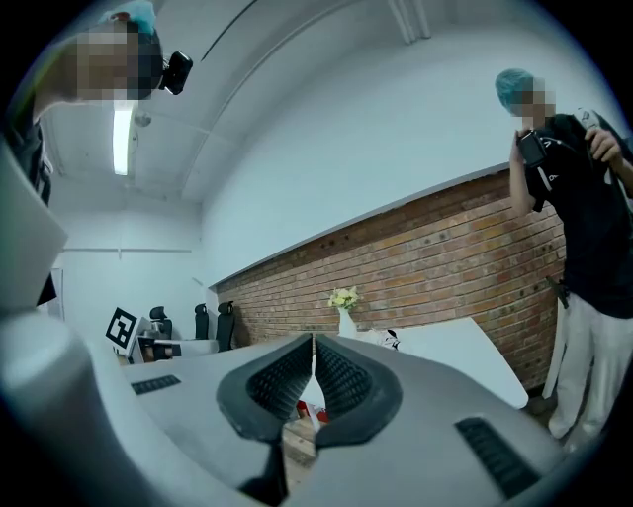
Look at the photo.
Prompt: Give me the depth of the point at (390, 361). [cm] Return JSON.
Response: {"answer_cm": 6.8}

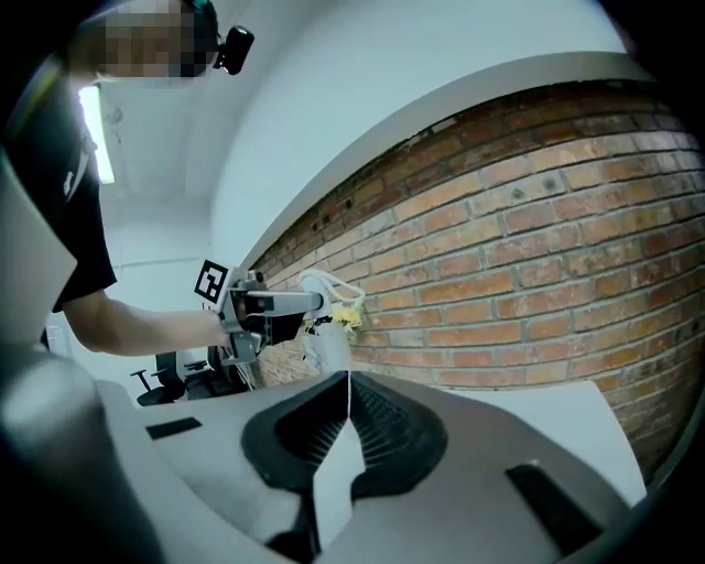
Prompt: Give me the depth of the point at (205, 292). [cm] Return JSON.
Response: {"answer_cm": 18.6}

